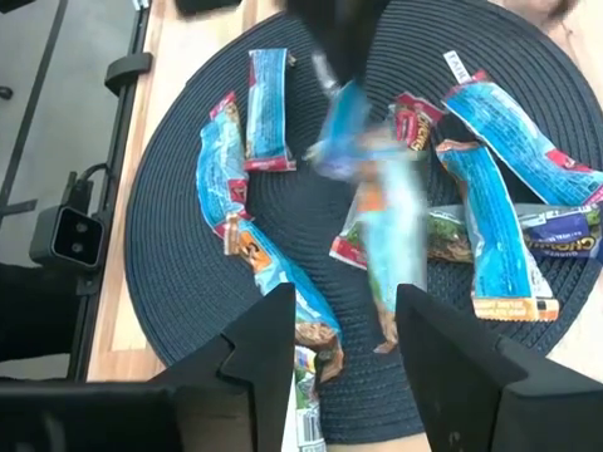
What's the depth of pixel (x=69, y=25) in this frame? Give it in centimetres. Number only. 226.9
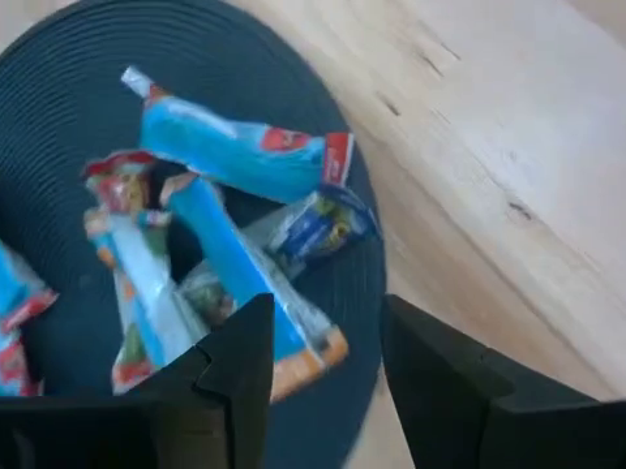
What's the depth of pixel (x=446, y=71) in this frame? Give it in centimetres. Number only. 20.6
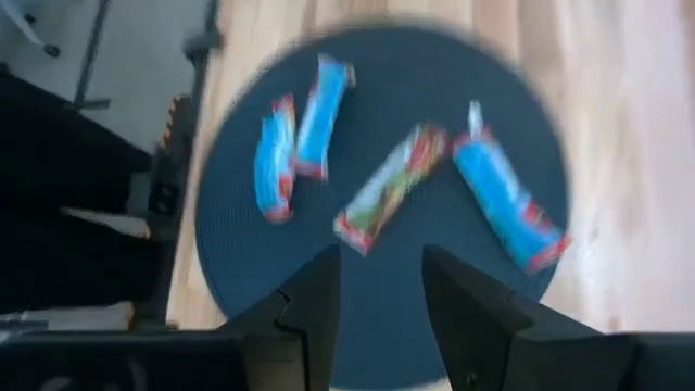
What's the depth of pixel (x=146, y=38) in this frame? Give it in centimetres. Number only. 176.9
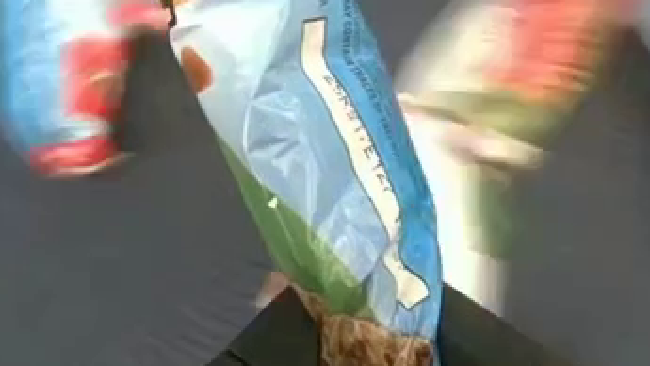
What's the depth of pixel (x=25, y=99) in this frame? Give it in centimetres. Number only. 18.8
